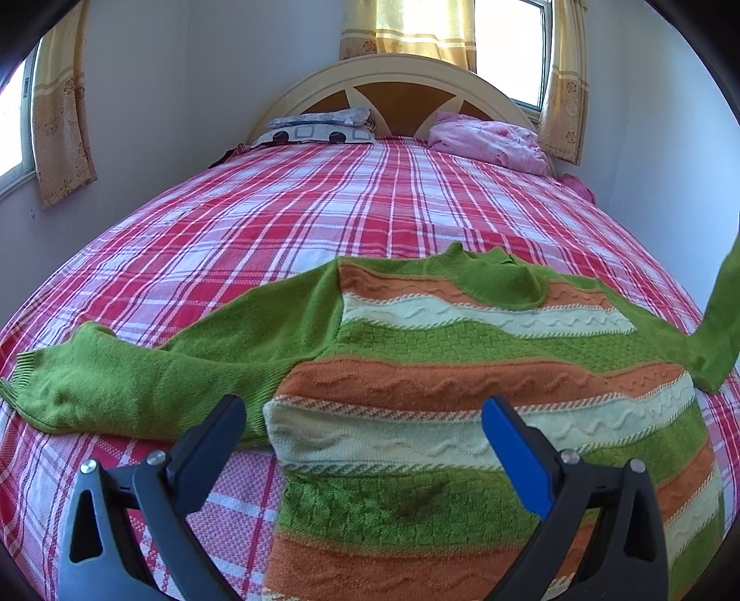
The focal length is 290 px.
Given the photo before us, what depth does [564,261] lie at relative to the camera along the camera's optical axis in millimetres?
332

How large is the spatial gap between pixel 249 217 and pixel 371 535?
1.387 ft

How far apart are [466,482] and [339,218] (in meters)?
0.354

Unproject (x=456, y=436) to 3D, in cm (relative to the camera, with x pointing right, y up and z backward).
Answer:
(5.2, -6.7, -14.0)

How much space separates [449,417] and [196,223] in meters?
0.462

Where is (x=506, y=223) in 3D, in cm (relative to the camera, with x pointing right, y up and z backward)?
(25.1, 16.0, -42.5)

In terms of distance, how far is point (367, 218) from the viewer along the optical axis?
0.384 m

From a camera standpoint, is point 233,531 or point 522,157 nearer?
point 233,531

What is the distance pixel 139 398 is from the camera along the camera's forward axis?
12.9cm

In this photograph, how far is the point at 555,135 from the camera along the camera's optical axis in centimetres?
109.9

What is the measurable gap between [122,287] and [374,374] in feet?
1.103

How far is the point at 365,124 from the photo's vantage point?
47.57 inches

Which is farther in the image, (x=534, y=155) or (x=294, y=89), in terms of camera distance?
(x=294, y=89)

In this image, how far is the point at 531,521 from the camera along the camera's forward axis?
0.313ft

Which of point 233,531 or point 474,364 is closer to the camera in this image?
point 233,531

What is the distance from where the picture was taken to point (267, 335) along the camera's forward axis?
8.27 inches

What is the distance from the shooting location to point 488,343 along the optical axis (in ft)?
0.622
